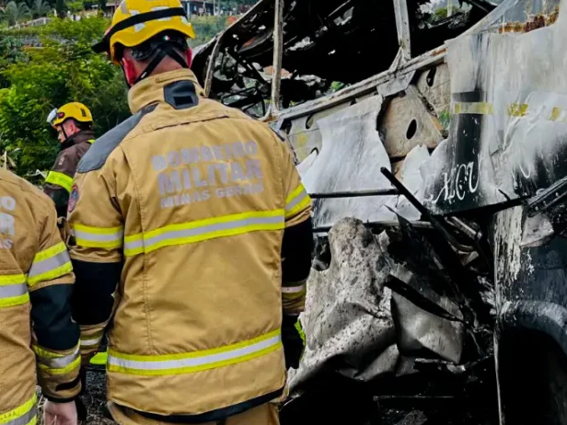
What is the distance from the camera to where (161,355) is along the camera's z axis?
6.09 ft

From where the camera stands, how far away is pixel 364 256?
10.3 feet

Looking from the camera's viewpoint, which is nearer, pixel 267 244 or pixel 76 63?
pixel 267 244

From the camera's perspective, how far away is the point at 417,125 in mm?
3401

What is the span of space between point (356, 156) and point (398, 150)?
0.33 m

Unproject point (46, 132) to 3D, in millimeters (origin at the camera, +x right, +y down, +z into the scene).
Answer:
(-6343, -2175, 18420)

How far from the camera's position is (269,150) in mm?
2045

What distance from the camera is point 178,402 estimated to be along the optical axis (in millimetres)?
1840

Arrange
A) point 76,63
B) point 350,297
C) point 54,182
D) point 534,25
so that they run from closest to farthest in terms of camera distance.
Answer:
point 534,25 < point 350,297 < point 54,182 < point 76,63

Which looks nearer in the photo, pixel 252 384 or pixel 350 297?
pixel 252 384

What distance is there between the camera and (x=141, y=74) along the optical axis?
2.06 meters

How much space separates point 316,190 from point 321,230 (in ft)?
1.14

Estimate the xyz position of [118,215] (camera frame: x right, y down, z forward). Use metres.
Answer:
(-0.44, 0.01, 1.86)

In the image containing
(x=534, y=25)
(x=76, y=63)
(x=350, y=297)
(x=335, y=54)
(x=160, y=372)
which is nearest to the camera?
(x=160, y=372)

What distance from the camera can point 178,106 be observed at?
1.98 m

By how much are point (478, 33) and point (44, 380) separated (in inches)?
72.9

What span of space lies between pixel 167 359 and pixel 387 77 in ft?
7.21

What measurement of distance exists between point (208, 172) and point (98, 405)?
2564 millimetres

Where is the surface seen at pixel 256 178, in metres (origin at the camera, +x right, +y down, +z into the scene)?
(-0.08, -0.09, 1.98)

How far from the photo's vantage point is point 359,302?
3.00 metres

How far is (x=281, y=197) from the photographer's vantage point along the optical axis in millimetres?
2084

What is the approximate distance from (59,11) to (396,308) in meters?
49.2
